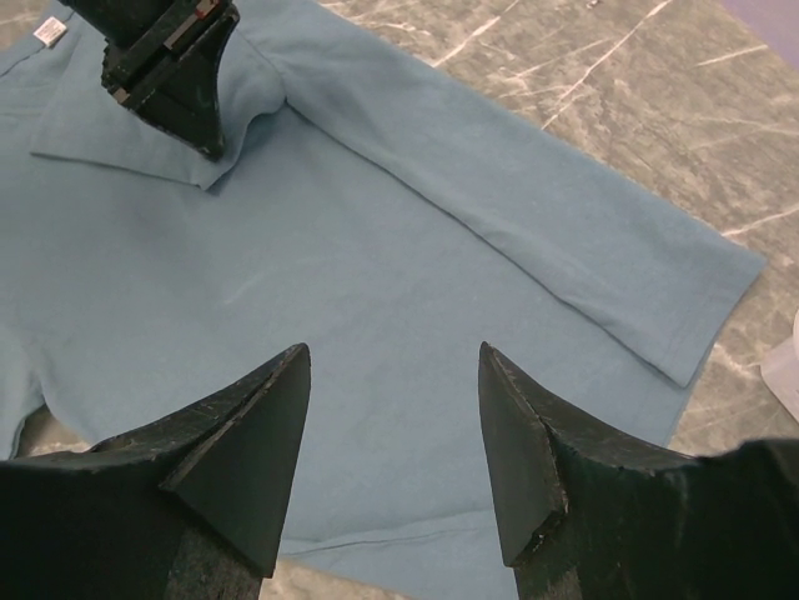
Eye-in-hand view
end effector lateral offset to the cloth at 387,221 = 1.4 cm to the left.
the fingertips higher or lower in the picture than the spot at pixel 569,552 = Higher.
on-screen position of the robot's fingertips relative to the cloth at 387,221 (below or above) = Below.
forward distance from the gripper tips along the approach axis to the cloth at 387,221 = 21.8 cm.
